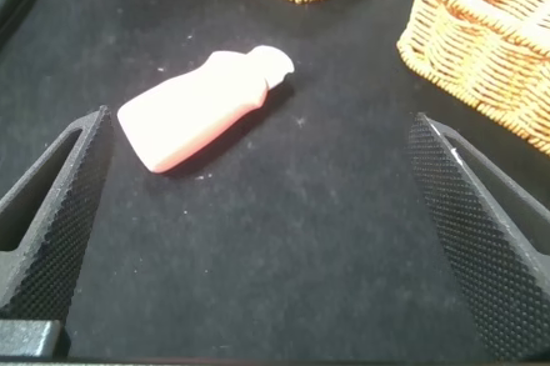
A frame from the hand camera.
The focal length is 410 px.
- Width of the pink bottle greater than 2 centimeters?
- yes
